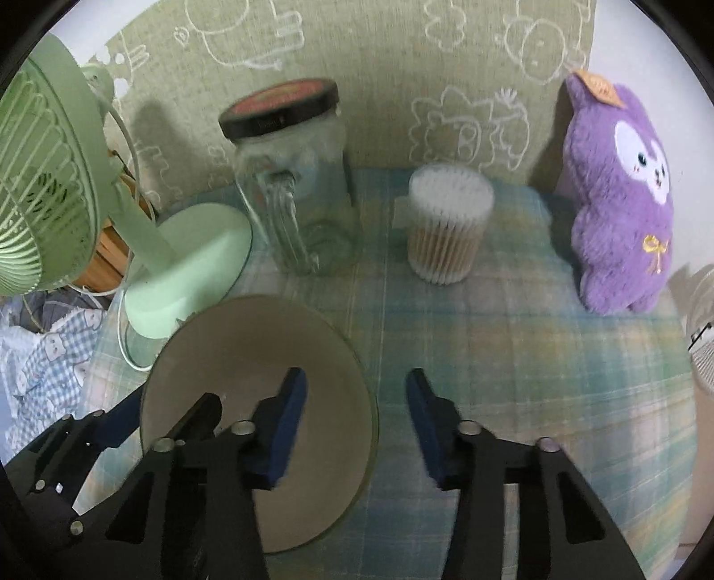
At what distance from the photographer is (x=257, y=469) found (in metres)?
0.064

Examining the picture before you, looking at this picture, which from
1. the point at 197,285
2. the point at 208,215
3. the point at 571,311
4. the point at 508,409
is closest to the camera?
the point at 508,409

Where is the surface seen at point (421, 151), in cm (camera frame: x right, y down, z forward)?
(6.7, -15.7, 24.2)

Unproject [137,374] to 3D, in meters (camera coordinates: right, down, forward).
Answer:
(-0.205, 0.065, 0.193)

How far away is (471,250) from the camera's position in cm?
17.6

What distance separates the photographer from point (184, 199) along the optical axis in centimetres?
31.7

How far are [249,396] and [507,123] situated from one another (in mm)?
312

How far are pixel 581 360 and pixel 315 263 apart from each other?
0.734 feet

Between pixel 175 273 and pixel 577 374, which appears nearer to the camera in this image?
pixel 577 374

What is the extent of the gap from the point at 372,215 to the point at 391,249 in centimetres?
4.6

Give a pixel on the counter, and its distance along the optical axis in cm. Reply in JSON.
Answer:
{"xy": [513, 357], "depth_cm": 16.9}

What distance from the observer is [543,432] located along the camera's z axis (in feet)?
0.455

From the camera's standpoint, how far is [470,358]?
6.85 inches

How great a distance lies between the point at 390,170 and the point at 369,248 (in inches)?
4.10

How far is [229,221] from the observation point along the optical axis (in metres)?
0.249

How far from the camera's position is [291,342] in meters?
0.130

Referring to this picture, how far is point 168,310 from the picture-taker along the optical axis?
20.5 centimetres

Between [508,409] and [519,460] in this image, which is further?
[508,409]
